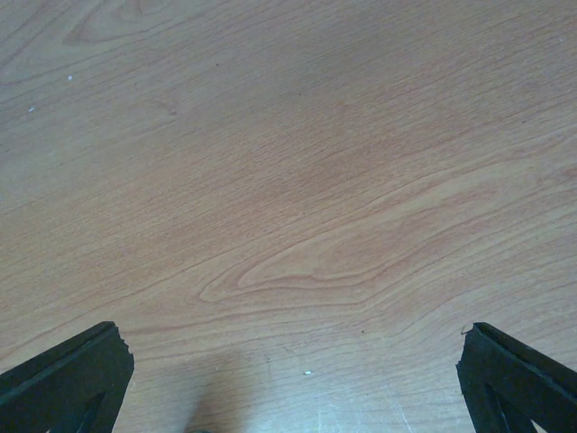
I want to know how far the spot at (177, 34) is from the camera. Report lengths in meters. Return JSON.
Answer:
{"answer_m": 0.23}
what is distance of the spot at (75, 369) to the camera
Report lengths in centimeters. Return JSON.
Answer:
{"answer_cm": 7}
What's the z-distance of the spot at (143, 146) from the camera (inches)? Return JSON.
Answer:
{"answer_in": 9}
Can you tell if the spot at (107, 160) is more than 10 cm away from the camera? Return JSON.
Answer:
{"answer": true}
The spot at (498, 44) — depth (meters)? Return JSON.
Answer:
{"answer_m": 0.20}
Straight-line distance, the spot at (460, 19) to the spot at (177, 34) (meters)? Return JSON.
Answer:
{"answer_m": 0.17}
